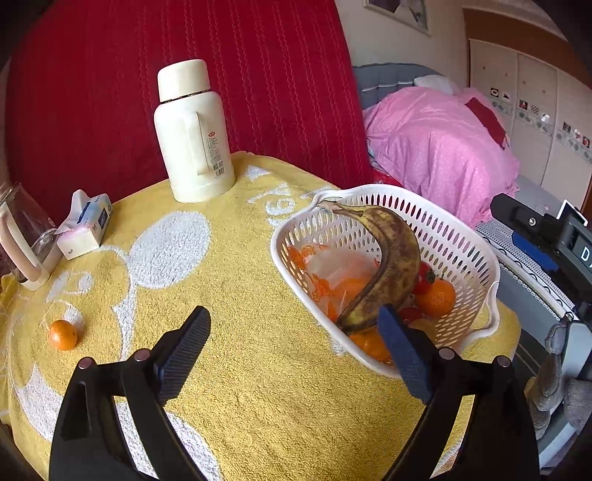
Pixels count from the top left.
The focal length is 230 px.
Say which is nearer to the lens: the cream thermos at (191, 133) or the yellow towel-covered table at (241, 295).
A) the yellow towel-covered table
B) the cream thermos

A

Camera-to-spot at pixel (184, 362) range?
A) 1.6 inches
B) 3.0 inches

B

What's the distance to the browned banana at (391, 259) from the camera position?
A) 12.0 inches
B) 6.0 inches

B

